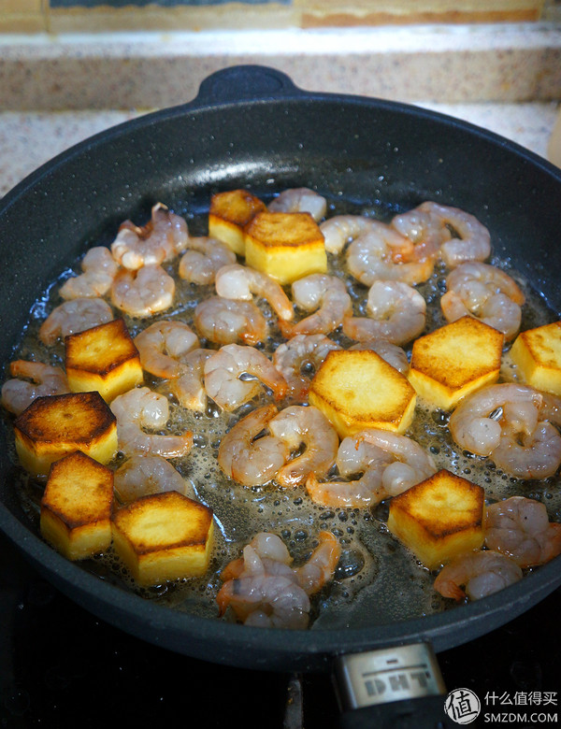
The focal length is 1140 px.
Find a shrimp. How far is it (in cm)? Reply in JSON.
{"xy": [376, 470], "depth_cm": 48.7}
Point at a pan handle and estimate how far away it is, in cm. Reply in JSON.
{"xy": [243, 85], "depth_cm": 62.4}
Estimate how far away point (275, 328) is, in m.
0.558
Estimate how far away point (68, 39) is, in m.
0.704
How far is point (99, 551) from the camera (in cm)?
46.7
